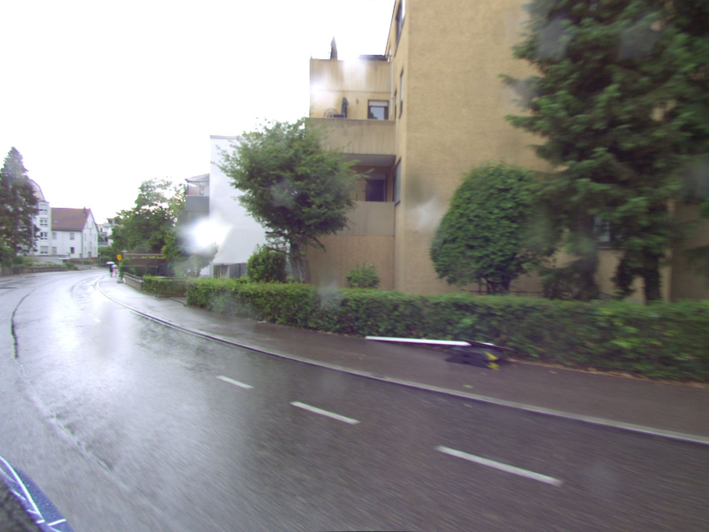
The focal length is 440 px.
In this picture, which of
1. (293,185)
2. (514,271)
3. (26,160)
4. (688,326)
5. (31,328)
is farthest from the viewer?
(26,160)

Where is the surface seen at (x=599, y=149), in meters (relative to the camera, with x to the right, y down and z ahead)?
(3.59, -1.65, 6.34)

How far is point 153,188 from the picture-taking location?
73.3 m

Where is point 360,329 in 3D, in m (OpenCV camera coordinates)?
(0.14, 1.31, 9.36)

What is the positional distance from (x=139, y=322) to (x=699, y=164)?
46.0 ft

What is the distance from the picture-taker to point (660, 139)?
19.3 ft

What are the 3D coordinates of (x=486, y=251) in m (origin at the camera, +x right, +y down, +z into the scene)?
(2.85, -0.31, 9.42)

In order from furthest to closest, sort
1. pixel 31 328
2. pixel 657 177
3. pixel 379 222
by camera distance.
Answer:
pixel 379 222, pixel 31 328, pixel 657 177

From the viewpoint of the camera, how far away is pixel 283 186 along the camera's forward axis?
11.3 metres

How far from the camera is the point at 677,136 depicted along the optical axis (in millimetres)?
5994

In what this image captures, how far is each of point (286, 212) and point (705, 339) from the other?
9.40 metres

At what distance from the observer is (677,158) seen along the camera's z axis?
5970mm

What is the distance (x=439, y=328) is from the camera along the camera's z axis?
7.82 metres

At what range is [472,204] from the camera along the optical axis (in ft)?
32.3

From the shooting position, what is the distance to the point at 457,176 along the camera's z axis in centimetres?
1294

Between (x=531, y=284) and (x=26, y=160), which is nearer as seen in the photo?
(x=531, y=284)

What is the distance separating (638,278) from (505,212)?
2.86 m

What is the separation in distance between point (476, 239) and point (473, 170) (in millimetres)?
1792

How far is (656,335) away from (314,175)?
823cm

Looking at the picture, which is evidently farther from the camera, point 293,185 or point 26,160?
point 26,160

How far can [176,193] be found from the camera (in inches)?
2931

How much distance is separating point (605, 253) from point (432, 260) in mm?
4089

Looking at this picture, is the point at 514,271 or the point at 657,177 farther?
the point at 514,271
